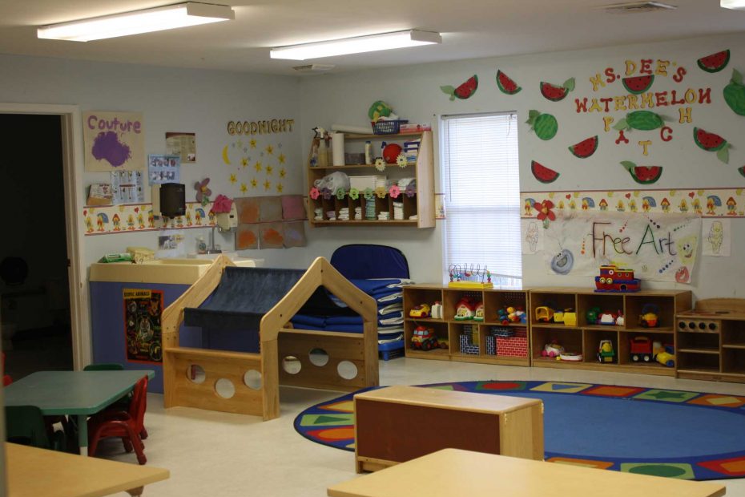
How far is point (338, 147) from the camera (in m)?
9.977
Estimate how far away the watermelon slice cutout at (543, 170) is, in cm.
905.5
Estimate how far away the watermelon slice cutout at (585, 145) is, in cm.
878.1
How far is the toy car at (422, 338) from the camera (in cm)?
949.2
